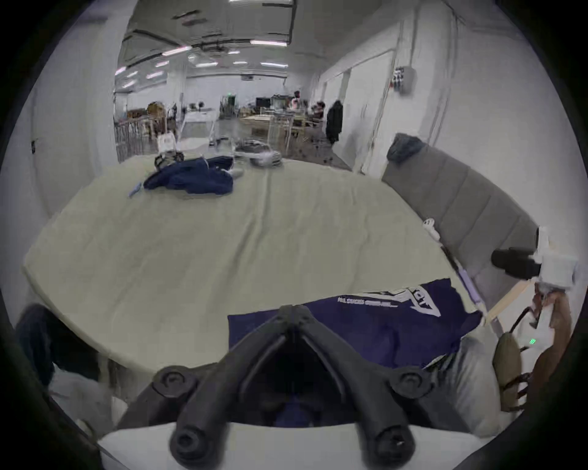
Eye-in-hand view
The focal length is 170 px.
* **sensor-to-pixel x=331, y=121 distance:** 252.7 centimeters.
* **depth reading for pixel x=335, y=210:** 62.5 centimeters.
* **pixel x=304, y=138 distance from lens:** 339.2 centimeters.
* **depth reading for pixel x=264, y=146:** 85.6 centimeters.
